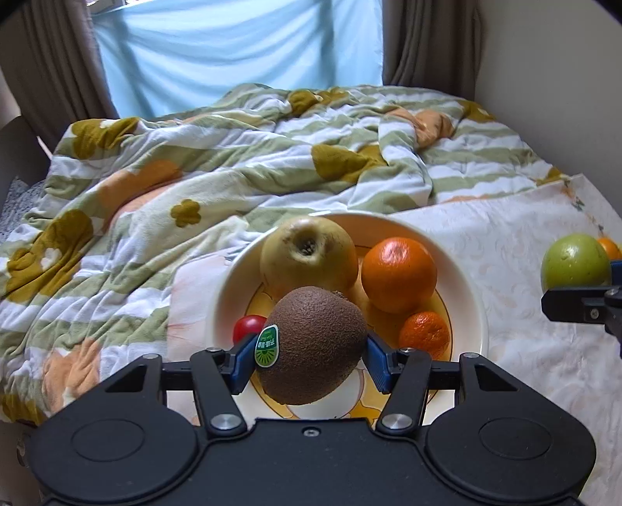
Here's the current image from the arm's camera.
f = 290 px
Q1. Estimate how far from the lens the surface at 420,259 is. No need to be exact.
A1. about 0.19 m

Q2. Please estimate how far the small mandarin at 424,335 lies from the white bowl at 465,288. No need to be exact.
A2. about 0.06 m

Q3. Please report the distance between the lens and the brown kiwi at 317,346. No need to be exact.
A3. about 0.12 m

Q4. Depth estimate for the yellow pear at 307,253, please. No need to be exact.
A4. about 0.19 m

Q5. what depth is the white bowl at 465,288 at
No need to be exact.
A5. about 0.19 m

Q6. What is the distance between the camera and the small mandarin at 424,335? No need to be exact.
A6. about 0.17 m

